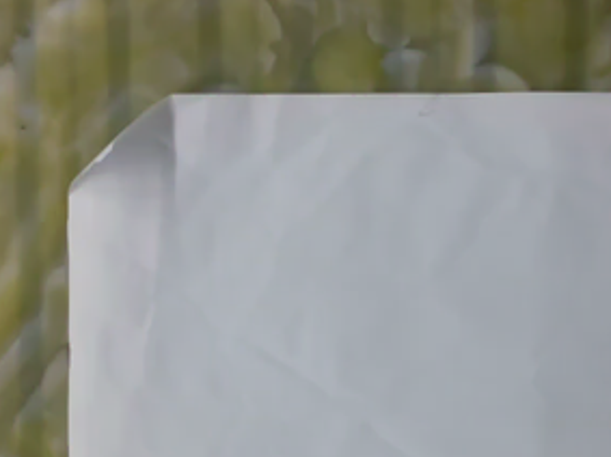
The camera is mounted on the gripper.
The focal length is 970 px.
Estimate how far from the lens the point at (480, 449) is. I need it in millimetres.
414 mm

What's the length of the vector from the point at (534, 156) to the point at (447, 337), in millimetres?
86 mm

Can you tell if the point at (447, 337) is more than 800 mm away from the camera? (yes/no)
No

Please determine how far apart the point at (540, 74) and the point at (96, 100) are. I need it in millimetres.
191 mm

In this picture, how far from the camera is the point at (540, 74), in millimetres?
424 mm

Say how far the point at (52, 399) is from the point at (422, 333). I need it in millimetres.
161 mm

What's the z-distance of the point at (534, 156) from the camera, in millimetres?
421 mm

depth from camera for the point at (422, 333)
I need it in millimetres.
416 mm

